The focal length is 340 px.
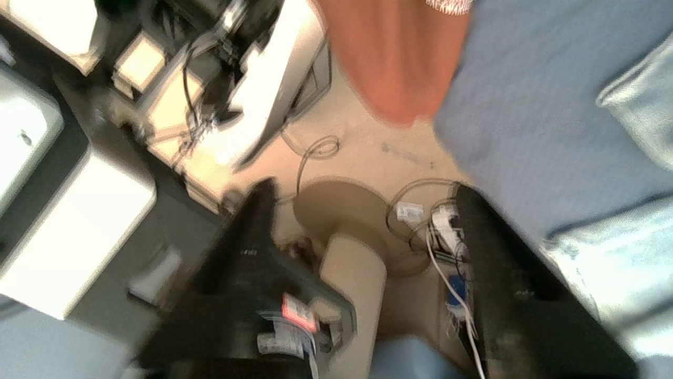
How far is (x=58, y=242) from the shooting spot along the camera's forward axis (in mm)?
275

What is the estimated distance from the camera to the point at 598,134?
0.247m

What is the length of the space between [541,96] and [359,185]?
2.883ft

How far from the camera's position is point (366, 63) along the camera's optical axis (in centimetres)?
23.9

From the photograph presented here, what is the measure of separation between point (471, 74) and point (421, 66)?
0.041m

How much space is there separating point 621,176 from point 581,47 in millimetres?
123

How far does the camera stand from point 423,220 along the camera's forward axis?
3.801 ft

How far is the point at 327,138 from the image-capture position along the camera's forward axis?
1009 millimetres

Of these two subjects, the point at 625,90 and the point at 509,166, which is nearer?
the point at 625,90

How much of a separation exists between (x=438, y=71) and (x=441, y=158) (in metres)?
0.757

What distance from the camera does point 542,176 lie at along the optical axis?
294 mm

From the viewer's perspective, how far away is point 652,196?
0.275m

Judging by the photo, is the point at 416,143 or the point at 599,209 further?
the point at 416,143

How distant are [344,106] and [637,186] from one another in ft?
2.346

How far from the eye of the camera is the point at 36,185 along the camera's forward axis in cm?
26.6

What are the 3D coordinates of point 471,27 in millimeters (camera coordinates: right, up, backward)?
(88, 109, -222)

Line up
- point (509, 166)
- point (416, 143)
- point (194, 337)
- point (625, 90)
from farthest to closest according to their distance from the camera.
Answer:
point (416, 143) → point (509, 166) → point (625, 90) → point (194, 337)

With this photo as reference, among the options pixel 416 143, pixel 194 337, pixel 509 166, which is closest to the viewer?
pixel 194 337

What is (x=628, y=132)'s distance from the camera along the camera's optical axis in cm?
23.9

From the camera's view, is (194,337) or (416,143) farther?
(416,143)

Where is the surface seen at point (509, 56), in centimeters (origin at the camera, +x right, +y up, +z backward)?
(11.6, 9.2, -22.9)

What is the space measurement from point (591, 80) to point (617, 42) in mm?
25

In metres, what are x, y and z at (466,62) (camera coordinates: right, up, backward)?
(0.092, 0.093, -0.243)
